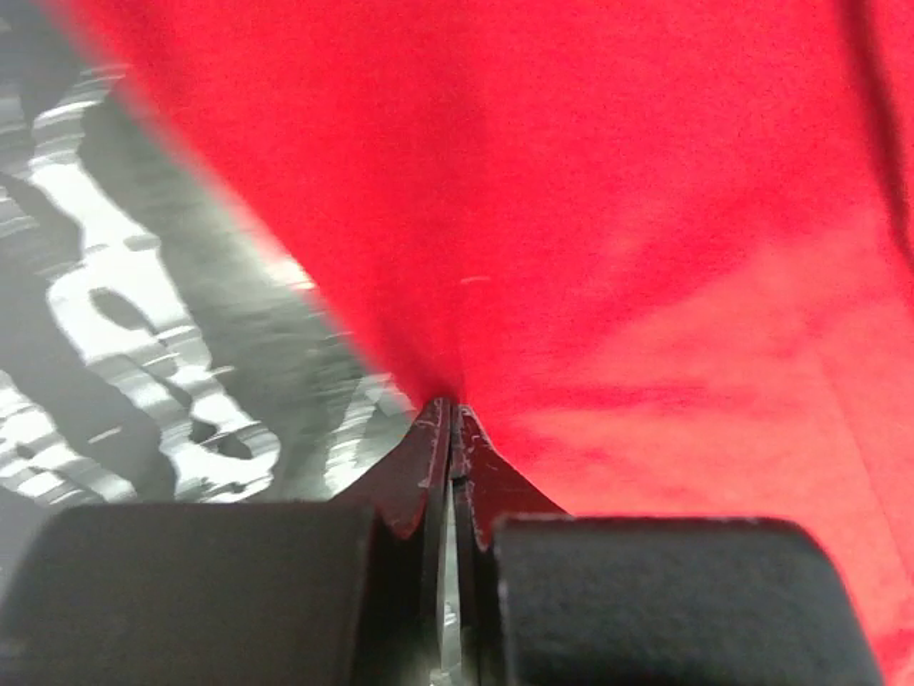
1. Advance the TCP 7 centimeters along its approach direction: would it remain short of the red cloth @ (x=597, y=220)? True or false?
False.
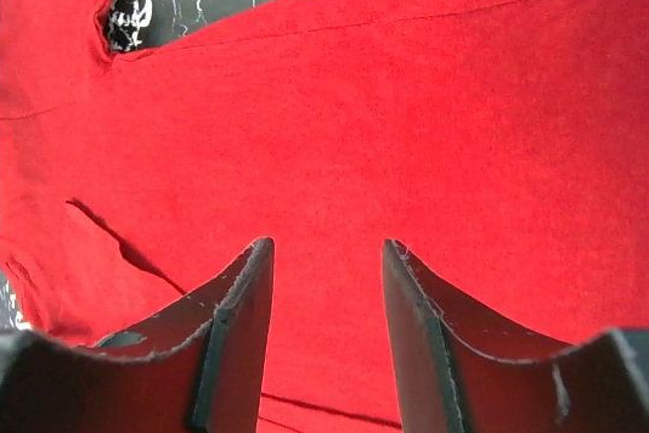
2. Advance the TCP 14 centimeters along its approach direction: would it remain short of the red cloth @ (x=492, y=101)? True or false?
False.
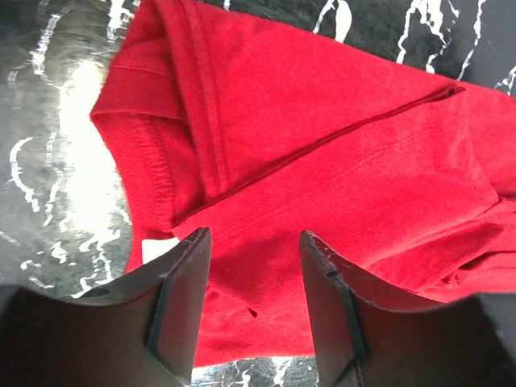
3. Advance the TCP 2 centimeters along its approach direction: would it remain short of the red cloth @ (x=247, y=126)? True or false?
True.
